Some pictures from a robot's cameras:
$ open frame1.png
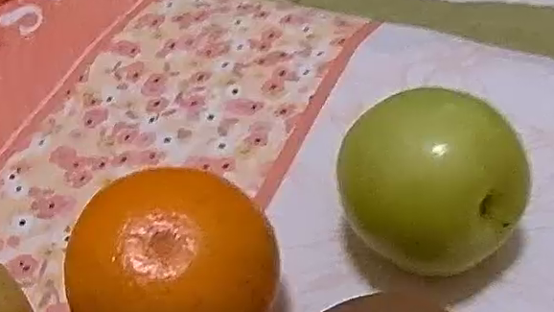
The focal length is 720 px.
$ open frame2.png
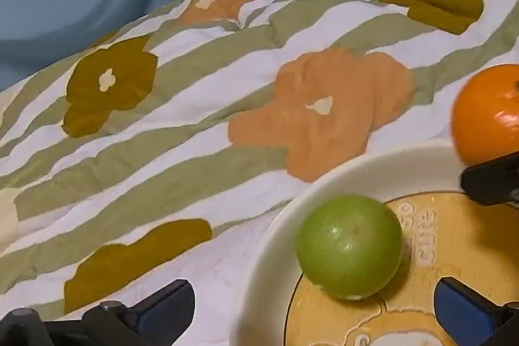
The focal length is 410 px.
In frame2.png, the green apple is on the right.
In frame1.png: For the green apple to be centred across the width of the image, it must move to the left.
